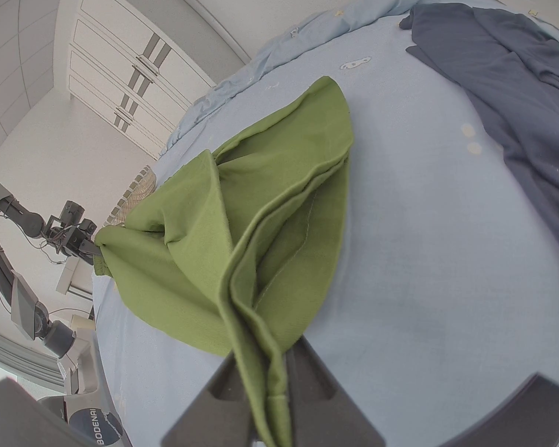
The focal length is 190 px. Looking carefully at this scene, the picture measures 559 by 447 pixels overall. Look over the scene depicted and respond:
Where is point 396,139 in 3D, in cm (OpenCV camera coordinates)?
(8.7, -6.2, 12.4)

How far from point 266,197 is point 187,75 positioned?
1.588 meters

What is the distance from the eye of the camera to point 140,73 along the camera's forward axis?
108.7cm

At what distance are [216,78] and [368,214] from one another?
1587 millimetres

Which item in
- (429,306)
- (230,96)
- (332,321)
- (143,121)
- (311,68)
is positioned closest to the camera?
(429,306)

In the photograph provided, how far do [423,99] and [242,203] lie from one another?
7.37 inches

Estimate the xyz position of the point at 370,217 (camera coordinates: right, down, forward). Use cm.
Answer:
(5.3, -0.3, 10.7)

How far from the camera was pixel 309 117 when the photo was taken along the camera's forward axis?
170 mm

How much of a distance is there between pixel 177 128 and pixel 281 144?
1.104 meters

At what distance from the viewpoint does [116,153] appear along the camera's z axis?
74.95 inches

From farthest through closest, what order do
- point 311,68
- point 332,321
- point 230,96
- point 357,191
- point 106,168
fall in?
point 106,168
point 230,96
point 311,68
point 357,191
point 332,321

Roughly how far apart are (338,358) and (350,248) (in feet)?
0.188

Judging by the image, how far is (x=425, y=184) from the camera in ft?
0.314

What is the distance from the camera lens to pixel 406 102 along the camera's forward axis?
0.137 metres

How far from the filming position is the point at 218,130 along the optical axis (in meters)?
0.455

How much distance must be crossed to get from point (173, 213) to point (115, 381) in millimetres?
262

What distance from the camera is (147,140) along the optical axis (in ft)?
6.099

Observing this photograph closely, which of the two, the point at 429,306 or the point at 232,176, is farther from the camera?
the point at 232,176

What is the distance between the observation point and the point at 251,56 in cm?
133.0

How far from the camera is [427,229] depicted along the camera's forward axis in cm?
8.4

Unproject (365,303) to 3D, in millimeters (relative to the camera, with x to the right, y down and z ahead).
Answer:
(42, 38, 84)

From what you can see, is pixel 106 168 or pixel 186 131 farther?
pixel 106 168
